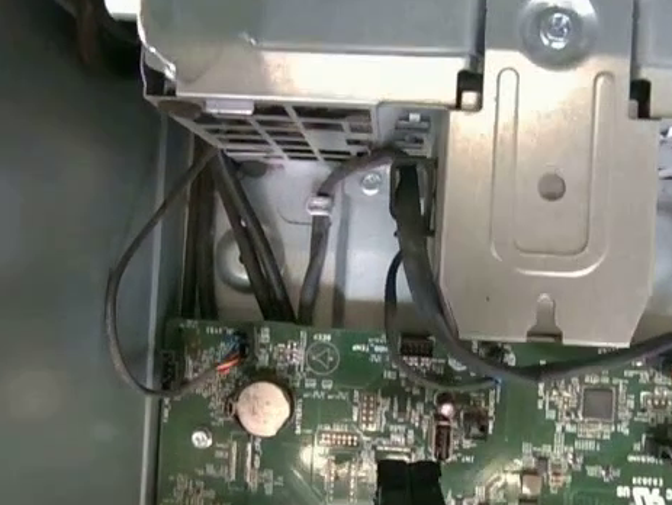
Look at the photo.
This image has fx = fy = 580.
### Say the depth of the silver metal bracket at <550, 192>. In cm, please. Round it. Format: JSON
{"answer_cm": 13}

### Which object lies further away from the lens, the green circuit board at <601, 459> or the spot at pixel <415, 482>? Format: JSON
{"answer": "green circuit board at <601, 459>"}

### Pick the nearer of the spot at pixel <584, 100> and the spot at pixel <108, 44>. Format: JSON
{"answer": "spot at pixel <584, 100>"}

